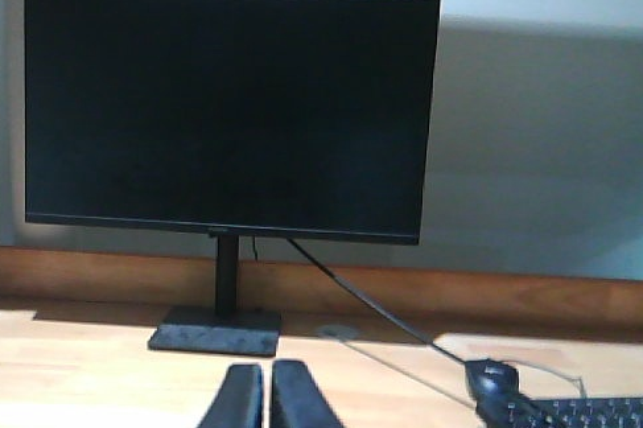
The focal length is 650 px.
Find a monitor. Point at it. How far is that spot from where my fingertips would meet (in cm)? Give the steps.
Where the fingertips would meet: pixel (268, 409), depth ≈ 12.0 cm
Monitor: pixel (222, 114), depth ≈ 89.1 cm
Forward = object depth - fingertip depth = 89.1 - 12.0 = 77.1 cm
Right of the fingertips ≈ -6.2 cm
Down from the fingertips ≈ -21.1 cm
Distance = √(forward² + right² + down²) = √(77.1² + (-6.2)² + (-21.1)²) = 80.2 cm
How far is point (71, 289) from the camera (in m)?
1.06
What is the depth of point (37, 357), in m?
0.82
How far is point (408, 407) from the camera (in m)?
0.75
